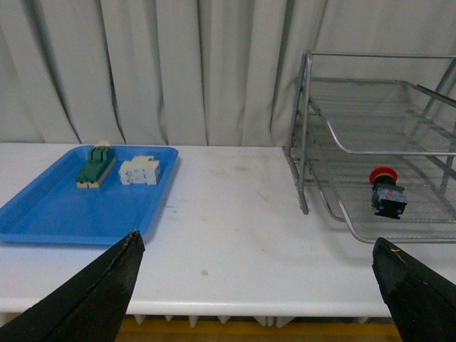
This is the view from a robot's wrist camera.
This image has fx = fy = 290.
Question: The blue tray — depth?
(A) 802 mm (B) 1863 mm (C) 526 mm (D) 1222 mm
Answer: C

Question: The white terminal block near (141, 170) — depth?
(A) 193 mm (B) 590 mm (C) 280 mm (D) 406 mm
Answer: B

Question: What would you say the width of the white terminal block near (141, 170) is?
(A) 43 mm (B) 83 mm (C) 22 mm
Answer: B

